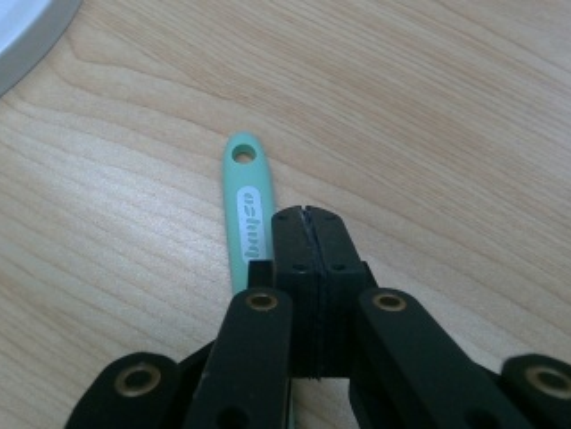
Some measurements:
**Need the closer of point (398, 342) and the teal utensil handle at (247, 201) to the camera.**
Point (398, 342).

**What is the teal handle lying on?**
It is lying on a wood-grain surface.

**Kindly provide the distance between point (45, 40) and the teal utensil handle at (247, 201). No need to be exact. Spell it out.**
Eleven centimetres.

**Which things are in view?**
A teal handle with a hole and a pale label, a black gripper, part of a white object and a wood-grain surface are in view.

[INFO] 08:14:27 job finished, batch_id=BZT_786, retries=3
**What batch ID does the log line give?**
BZT_786

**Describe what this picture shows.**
A black gripper with closed jaws is over a light wood-grain surface where a teal handle lies, with the edge of a white object in a corner.

**Between point (33, 52) and point (193, 294), which is further from where the shot was taken?**
Point (33, 52).

